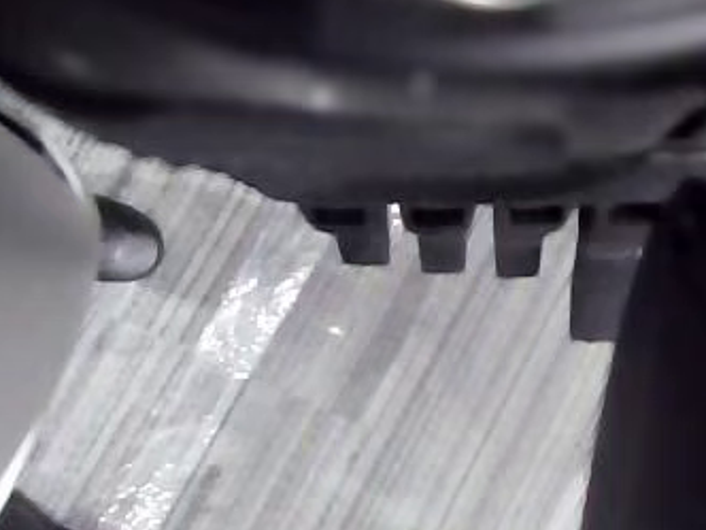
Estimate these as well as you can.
- Along the viewing direction, how far away is point x=351, y=158, in mm? Return JSON.
- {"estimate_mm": 63}
- Of the two, point x=79, y=450 and point x=307, y=171, which one is farther back? Return JSON.
- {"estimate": "point x=79, y=450"}
- Give the depth of point x=422, y=369 relative to the camera. I need it in mm. Return JSON.
- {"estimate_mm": 649}
- hey which is further back, point x=436, y=1 or point x=517, y=250
Return JSON.
- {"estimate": "point x=517, y=250"}
